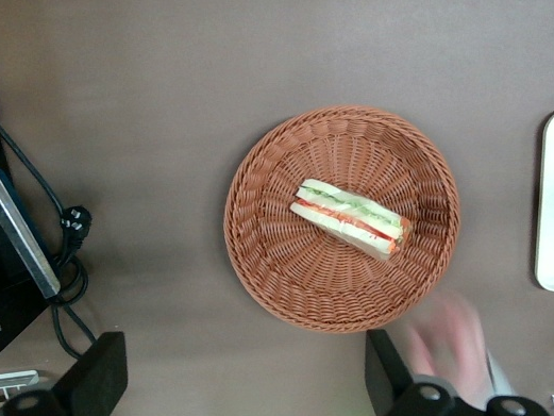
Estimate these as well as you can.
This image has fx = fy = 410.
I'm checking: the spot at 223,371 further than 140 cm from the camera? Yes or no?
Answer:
no
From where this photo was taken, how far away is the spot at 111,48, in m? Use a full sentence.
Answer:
From the lens, the spot at 111,48 is about 0.502 m away.
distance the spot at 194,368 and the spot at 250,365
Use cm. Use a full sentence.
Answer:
The distance from the spot at 194,368 to the spot at 250,365 is 8.3 cm.
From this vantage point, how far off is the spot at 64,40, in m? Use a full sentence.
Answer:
The spot at 64,40 is at a depth of 0.500 m.
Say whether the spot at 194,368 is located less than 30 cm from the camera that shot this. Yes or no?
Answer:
no
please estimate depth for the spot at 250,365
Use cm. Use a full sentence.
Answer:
In this image, the depth of the spot at 250,365 is roughly 62.0 cm.
